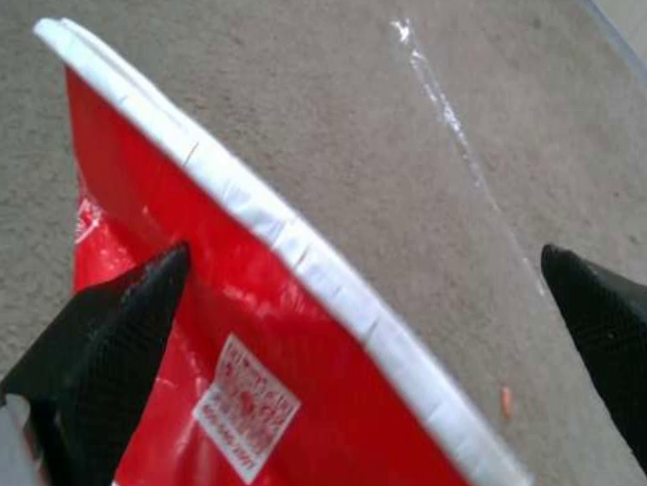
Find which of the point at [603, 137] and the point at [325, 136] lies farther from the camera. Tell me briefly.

The point at [603, 137] sits farther back.

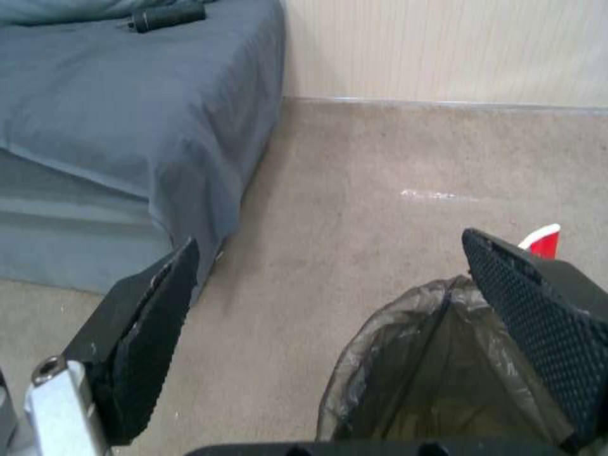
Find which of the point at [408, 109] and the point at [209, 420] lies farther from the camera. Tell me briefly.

The point at [408, 109] sits farther back.

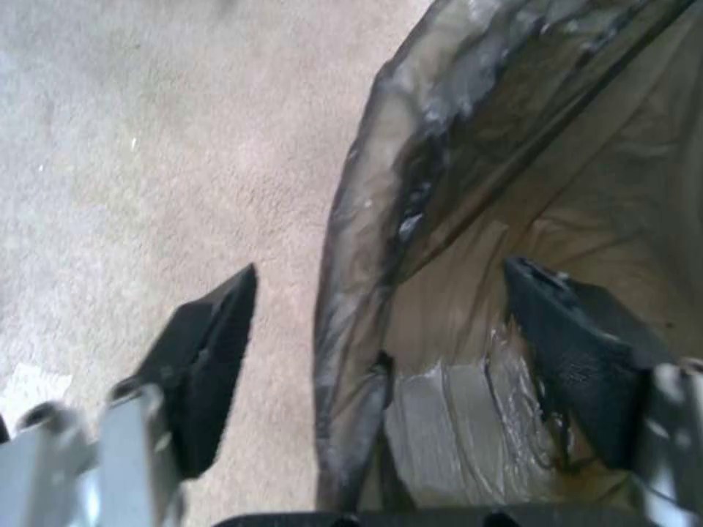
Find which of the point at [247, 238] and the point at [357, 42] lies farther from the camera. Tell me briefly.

The point at [357, 42] sits farther back.

